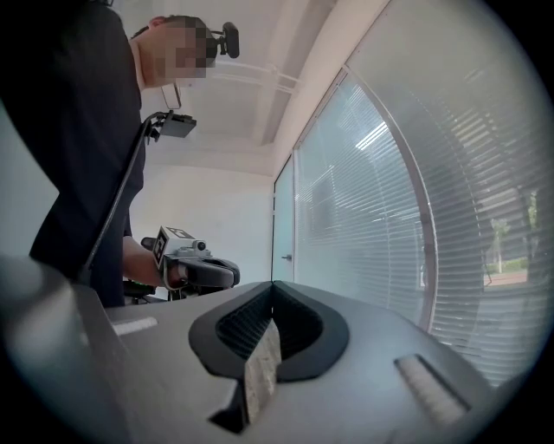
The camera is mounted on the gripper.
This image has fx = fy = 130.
depth at pixel column 158, row 179:
1.86 m
pixel column 372, row 268 depth estimate:
0.47 m
pixel column 208, row 197 camera distance:
2.02 m
